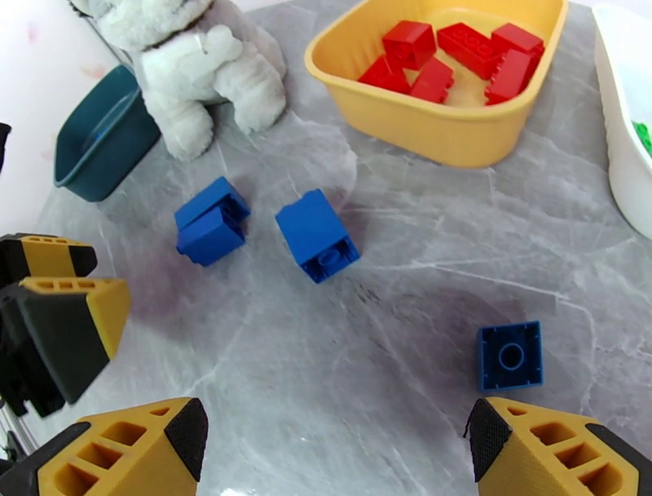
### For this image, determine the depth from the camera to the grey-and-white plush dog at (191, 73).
About 22.5 cm

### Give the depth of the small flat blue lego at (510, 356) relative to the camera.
About 14.3 cm

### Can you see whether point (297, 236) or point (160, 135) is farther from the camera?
Point (160, 135)

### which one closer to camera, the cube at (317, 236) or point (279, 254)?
The cube at (317, 236)

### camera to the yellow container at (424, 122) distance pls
About 17.7 cm

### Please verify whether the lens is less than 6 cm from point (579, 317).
Nope

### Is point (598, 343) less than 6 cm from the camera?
Nope

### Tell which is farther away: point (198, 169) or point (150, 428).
Point (198, 169)

